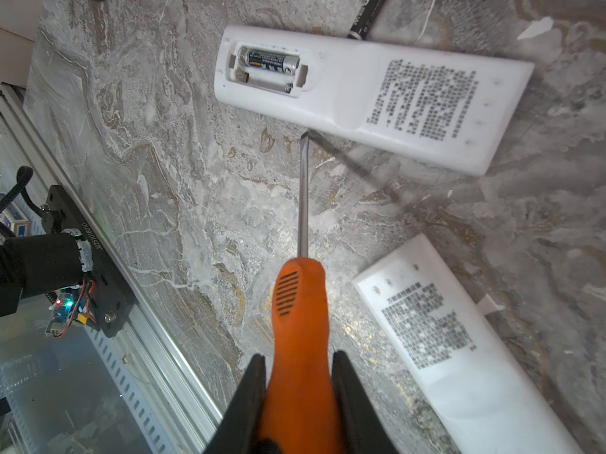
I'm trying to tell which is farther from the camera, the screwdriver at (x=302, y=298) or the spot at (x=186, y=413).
spot at (x=186, y=413)
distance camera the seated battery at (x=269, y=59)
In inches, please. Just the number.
6.5
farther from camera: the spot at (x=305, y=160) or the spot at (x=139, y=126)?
spot at (x=139, y=126)
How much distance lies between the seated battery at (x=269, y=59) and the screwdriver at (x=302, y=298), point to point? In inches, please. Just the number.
5.9
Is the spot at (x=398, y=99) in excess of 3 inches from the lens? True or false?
true
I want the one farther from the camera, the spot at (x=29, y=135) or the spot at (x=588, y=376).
spot at (x=29, y=135)
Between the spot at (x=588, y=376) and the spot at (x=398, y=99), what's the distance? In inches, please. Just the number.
6.2
